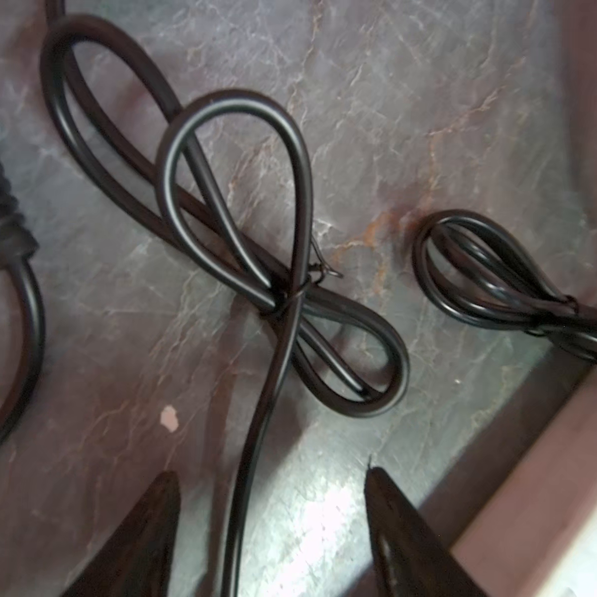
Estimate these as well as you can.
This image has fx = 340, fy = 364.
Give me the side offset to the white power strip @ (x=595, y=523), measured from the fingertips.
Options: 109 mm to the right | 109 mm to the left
109 mm to the right

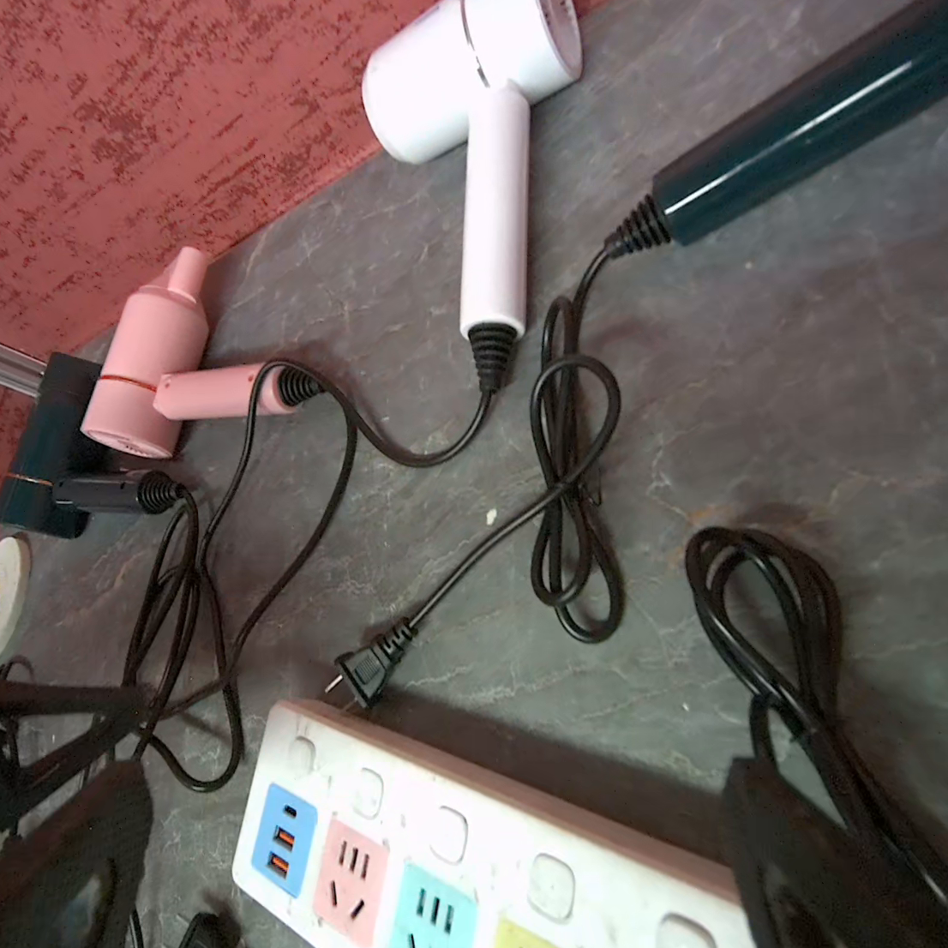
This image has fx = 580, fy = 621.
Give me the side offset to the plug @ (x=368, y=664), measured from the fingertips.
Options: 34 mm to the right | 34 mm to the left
34 mm to the left

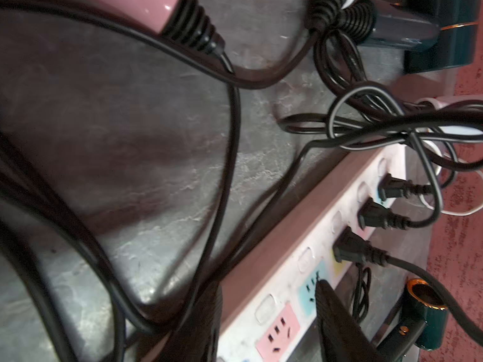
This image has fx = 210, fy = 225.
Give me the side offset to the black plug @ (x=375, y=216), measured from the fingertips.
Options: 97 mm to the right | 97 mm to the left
97 mm to the right

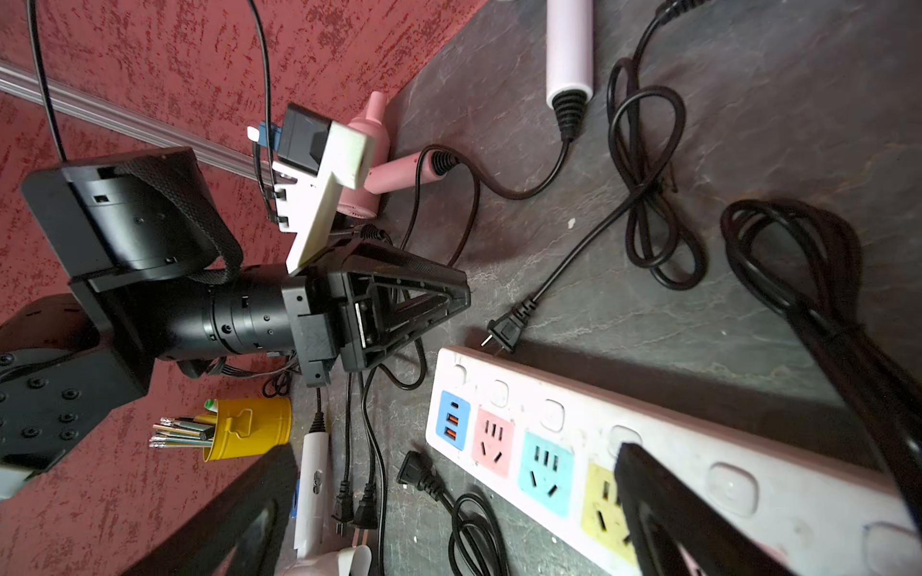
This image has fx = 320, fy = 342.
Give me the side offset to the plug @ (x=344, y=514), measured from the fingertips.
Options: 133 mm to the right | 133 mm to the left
133 mm to the left

